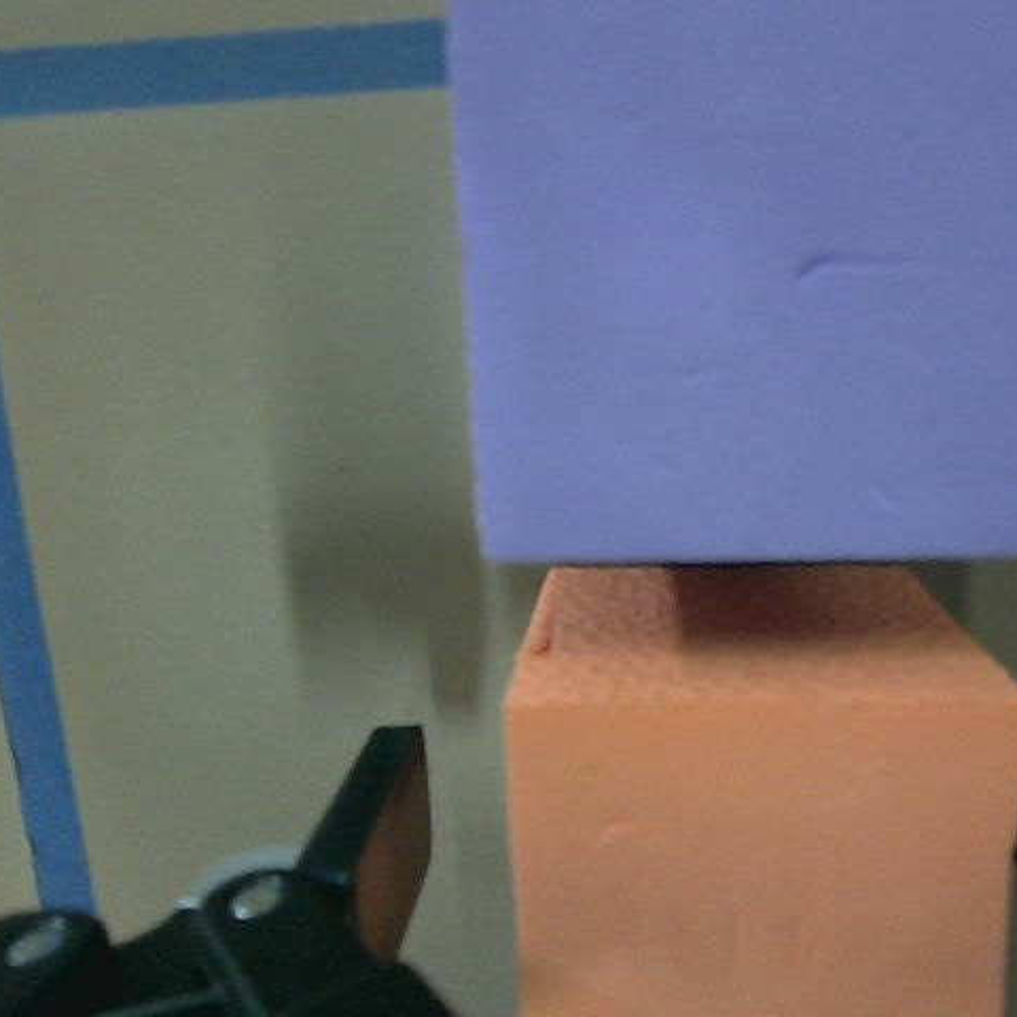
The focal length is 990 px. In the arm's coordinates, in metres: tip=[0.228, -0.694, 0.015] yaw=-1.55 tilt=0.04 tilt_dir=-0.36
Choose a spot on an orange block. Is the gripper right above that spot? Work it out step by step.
Orange block: pixel (759, 804)
Where the gripper would land: (720, 745)
Error right in the image ~ 0.002 m
Error up in the image ~ 0.013 m (as if seen from straight overhead; perspective puts the point's pixel below the landing spot)
Image right, in the arm's axes = (cos(yaw), sin(yaw)) = (cos(-1.55), sin(-1.55)) = (0.021, -1.000)
Image up, in the arm's axes = (-sin(yaw), cos(yaw)) = (1.000, 0.021)
Move = error right * image right + error up * image up = 0.002 * (0.021, -1.000) + 0.013 * (1.000, 0.021) = (0.013, -0.002) m
Target = tip + move = (0.228, -0.694) + (0.013, -0.002) = (0.241, -0.696) m
Length of the move = sqrt(0.013**2 + (-0.002)**2) = 0.013 m
Lined up (within 0.02 m)? 0.013 < 0.02, so yes
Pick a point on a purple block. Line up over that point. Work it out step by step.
Purple block: pixel (770, 276)
Where the gripper would land: (720, 745)
Error right in the image ~ 0.003 m
Error up in the image ~ 0.071 m
Image right, in the arm's axes = (cos(yaw), sin(yaw)) = (cos(-1.55), sin(-1.55)) = (0.021, -1.000)
Image up, in the arm's axes = (-sin(yaw), cos(yaw)) = (1.000, 0.021)
Move = error right * image right + error up * image up = 0.003 * (0.021, -1.000) + 0.071 * (1.000, 0.021) = (0.071, -0.002) m
Target = tip + move = (0.228, -0.694) + (0.071, -0.002) = (0.299, -0.696) m
Length of the move = sqrt(0.071**2 + (-0.002)**2) = 0.071 m
Already lined up (within 0.02 m)? 0.071 >= 0.02, so no
